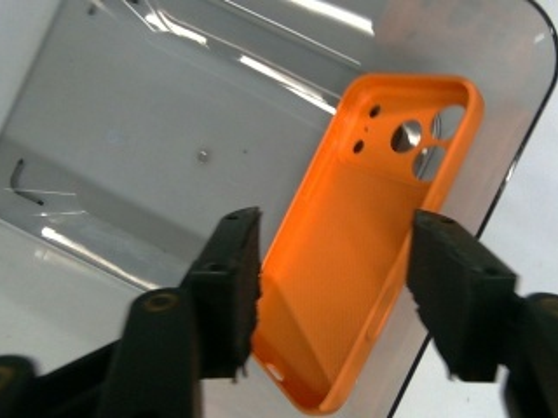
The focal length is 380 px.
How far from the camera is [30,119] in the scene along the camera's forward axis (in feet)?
0.728

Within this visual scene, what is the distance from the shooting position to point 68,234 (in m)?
0.220

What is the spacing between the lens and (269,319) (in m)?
0.197

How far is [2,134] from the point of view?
223mm

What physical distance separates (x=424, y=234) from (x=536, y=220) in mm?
153

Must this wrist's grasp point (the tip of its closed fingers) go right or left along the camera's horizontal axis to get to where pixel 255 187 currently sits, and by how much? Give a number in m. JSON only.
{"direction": "left", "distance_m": 0.027}

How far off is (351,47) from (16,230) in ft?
0.710

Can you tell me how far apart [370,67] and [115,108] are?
5.68 inches

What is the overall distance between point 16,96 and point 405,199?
22.2 cm

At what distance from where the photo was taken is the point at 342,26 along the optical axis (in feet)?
0.678

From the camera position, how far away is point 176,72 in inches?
8.45

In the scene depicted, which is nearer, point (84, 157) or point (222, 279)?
point (222, 279)

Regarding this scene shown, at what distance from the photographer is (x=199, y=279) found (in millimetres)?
73

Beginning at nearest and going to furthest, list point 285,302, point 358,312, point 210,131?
point 358,312, point 285,302, point 210,131

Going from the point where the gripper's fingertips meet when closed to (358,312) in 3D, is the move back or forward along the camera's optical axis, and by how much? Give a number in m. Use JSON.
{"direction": "forward", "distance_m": 0.049}

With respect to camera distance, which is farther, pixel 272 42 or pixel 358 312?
pixel 272 42

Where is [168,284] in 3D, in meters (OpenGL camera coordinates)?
(-0.062, -0.043, -0.216)

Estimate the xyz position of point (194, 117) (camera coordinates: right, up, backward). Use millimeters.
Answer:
(-47, 51, -214)

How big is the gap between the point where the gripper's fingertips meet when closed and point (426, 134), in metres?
0.086

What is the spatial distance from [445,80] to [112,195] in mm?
181

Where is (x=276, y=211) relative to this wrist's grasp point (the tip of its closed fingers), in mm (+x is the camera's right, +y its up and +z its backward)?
(-16, 5, -99)

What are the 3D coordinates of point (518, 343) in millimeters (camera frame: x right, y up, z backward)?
(42, -24, -64)

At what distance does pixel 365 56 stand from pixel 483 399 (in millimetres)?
201

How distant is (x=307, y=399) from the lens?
15.7cm

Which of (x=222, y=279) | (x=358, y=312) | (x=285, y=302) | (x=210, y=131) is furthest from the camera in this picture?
(x=210, y=131)

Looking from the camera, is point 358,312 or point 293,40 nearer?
point 358,312

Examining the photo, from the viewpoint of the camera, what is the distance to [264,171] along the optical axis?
21.1 centimetres
